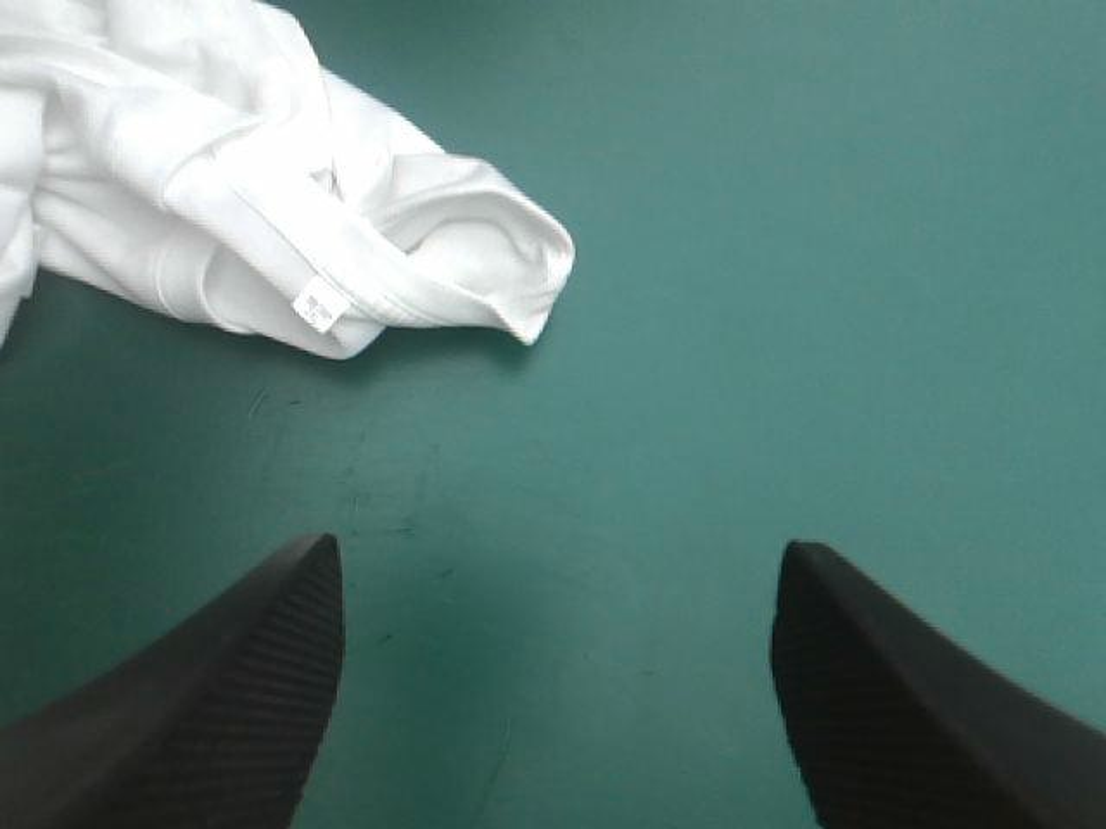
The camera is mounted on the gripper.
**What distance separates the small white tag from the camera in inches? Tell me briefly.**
Looks like 12.3 in.

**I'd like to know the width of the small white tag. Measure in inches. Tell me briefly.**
0.6 in or so.

